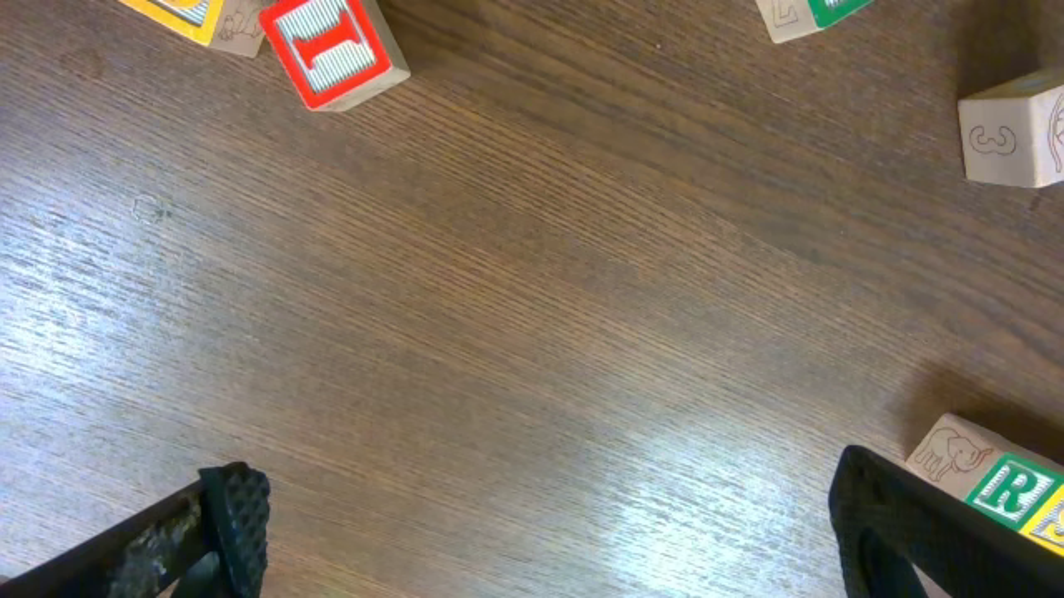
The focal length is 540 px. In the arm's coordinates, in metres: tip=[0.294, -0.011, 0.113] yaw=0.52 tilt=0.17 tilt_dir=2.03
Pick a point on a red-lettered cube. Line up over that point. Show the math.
Red-lettered cube: at (330, 35)
Spot straight below the gripper: (528, 295)
Error right in the picture ≈ -0.058 m
Error up in the picture ≈ 0.088 m
Picture right, in the arm's axes = (cos(yaw), sin(yaw)) = (cos(0.52), sin(0.52)) = (0.868, 0.497)
Picture up, in the arm's axes = (-sin(yaw), cos(yaw)) = (-0.497, 0.868)
Move = error right × picture right + error up × picture up = -0.058 × (0.868, 0.497) + 0.088 × (-0.497, 0.868) = (-0.094, 0.048) m
New position = tip + move = (0.294, -0.011) + (-0.094, 0.048) = (0.200, 0.037) m
Length of the move = √((-0.094)² + 0.048²) = 0.106 m
Lined up before the move (within 0.02 m)? 0.106 ≥ 0.02, so no
